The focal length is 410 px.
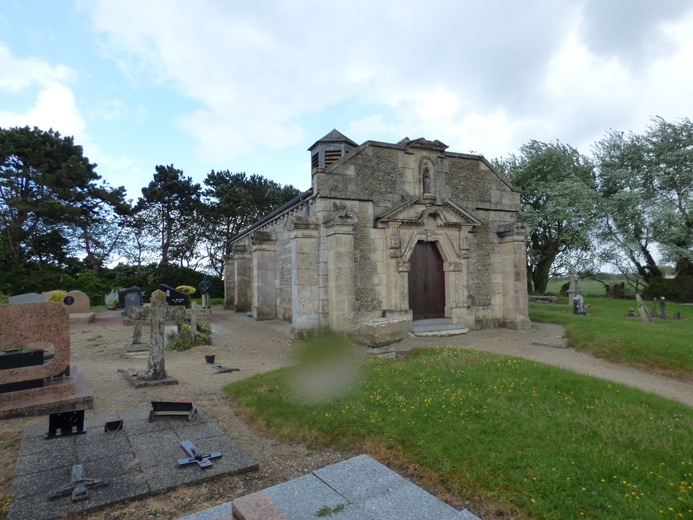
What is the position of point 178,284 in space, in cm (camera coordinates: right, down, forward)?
(-1260, 184, 3081)

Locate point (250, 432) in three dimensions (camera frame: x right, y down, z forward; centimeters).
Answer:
(-126, 227, 541)

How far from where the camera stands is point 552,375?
6.67 metres

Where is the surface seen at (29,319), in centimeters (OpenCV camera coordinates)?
(-474, 90, 614)

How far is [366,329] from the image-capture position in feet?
30.0

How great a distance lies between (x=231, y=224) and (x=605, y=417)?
34901 millimetres

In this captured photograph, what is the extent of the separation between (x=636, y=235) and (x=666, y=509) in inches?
1044

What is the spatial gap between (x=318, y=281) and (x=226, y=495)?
8.81 meters

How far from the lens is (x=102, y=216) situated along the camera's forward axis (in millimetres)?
31188

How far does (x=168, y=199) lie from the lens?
3509 cm

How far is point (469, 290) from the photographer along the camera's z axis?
14406 mm

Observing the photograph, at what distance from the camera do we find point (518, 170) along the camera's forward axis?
2853 cm

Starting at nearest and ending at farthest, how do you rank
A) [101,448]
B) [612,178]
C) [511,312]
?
[101,448] → [511,312] → [612,178]

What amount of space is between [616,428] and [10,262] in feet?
101

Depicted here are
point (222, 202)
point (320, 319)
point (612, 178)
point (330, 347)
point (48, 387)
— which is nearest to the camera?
point (48, 387)

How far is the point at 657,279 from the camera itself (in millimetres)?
23938

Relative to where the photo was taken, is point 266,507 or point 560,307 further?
point 560,307

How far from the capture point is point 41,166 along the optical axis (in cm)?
2697

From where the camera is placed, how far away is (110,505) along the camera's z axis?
3.48 m

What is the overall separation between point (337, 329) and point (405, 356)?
9.75ft

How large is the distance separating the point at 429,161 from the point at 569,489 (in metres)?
11.7

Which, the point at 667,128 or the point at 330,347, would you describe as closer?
the point at 330,347

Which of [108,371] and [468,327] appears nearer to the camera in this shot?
[108,371]
